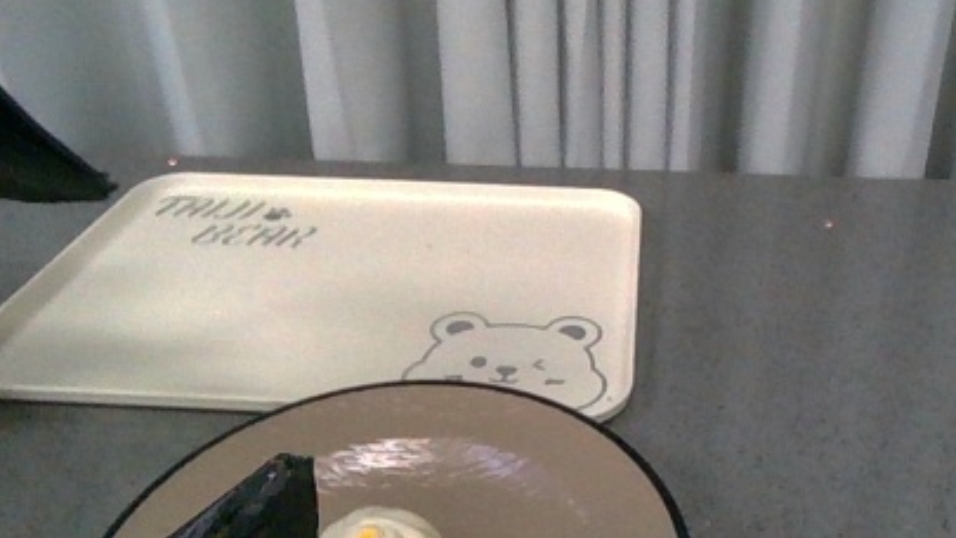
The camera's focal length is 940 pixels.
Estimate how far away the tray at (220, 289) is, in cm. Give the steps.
Physical size ≈ 37.1 cm
Opposite edges: (27, 283), (636, 308)
Apparent size = sqrt((636 - 27)^2 + (308 - 283)^2) = 610 px
Depth = focal length * physical size / apparent size = 940 * 37.1 / 610 = 57.2 cm
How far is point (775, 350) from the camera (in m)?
0.540
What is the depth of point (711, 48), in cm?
71.1
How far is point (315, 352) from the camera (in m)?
0.526
